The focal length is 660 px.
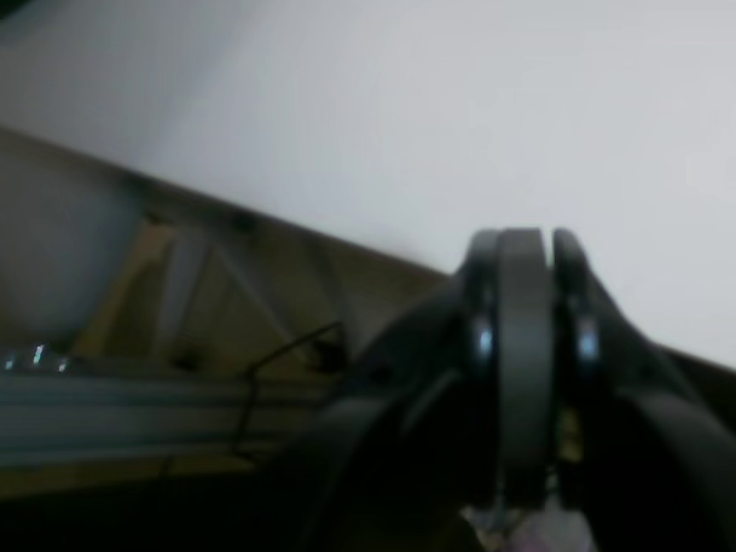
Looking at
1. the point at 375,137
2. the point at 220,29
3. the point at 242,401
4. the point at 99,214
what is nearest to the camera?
the point at 375,137

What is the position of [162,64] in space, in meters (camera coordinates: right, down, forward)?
(-0.090, -0.096, 0.333)

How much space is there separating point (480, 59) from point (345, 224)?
0.241 ft

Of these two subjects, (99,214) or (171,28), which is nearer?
(171,28)

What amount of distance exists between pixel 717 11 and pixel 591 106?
4.2 centimetres

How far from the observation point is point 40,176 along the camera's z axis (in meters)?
0.940

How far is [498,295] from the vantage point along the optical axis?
0.097 m

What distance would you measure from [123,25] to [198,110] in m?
0.083

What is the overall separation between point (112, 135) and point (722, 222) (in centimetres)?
28.6

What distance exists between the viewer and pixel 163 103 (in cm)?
32.6

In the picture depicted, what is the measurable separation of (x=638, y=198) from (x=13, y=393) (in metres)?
0.416

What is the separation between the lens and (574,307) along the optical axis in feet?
0.300

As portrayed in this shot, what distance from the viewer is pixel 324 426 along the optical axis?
0.252ft

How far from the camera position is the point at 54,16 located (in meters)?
0.403

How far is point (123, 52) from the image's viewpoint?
35.4 centimetres

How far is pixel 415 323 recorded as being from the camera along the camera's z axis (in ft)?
0.314

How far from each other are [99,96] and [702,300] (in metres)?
0.309

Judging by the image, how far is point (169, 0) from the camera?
0.338 meters

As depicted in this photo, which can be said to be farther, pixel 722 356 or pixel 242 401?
pixel 242 401

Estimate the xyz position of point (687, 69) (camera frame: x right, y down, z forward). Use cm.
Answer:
(8.6, -5.7, 16.6)

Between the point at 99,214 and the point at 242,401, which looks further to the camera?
the point at 99,214

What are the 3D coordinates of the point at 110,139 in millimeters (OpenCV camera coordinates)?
(-116, -63, 347)

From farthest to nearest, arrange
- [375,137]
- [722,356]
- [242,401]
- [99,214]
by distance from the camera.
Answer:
1. [99,214]
2. [242,401]
3. [375,137]
4. [722,356]
